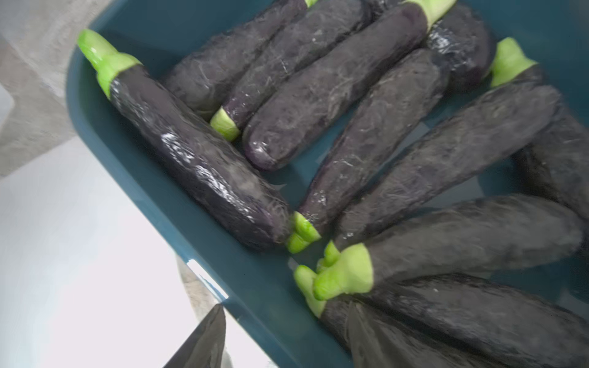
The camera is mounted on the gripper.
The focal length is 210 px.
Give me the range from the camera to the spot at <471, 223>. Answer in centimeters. Approximately 9.7cm.
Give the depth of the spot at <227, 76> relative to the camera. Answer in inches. Approximately 5.4in.
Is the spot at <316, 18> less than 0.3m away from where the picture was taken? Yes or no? Yes.
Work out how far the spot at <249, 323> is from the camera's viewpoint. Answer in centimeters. Approximately 8.4cm.
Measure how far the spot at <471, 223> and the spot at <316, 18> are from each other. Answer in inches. Approximately 5.6in.
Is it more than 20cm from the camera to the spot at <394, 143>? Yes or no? No.
